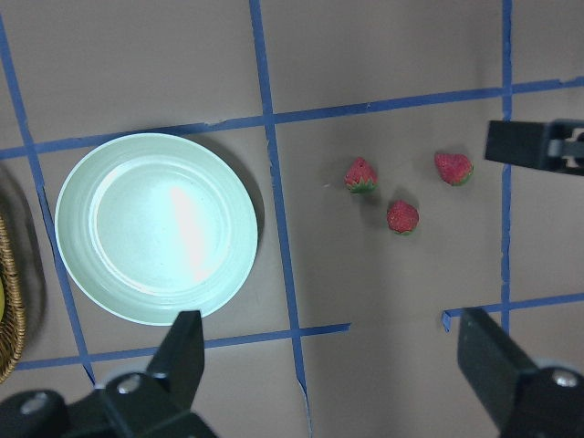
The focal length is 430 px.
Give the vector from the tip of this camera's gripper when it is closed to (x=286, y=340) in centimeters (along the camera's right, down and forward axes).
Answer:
(-2.5, 10.1, 32.4)

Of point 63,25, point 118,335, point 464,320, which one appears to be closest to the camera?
point 464,320

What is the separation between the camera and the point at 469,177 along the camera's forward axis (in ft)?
1.380

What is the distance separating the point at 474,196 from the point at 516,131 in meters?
0.190

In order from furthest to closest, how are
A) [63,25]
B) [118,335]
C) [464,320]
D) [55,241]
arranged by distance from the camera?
[118,335]
[55,241]
[63,25]
[464,320]

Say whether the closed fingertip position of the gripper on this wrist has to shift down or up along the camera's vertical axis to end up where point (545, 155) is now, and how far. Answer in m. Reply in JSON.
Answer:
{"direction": "up", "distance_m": 0.075}

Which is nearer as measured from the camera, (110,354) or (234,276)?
(234,276)

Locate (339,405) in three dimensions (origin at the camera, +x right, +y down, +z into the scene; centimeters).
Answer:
(4.8, 22.4, 50.7)

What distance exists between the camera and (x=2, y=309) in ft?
1.428

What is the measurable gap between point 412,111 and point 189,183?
0.235 metres

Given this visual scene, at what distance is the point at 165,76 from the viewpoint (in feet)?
1.342

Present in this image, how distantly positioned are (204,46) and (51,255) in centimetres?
26.9

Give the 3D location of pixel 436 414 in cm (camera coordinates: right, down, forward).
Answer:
(16.6, 23.9, 51.5)

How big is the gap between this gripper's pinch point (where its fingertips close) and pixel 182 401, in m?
0.061

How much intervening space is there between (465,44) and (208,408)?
0.483 meters

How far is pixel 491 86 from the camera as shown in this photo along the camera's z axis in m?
0.423

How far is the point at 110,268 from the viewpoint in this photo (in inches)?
17.53

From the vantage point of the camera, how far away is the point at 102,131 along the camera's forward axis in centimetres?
42.0

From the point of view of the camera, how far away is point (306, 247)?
45.7 cm

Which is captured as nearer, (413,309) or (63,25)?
(63,25)

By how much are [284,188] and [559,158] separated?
0.255 metres

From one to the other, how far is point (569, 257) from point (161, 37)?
0.485 m

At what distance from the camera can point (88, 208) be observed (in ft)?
1.399

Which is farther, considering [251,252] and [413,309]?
[413,309]

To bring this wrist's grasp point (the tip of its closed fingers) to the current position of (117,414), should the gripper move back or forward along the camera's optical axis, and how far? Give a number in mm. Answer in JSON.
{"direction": "back", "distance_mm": 70}

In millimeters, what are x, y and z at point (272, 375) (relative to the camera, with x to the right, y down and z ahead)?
(-31, 183, 493)

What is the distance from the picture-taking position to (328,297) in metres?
0.472
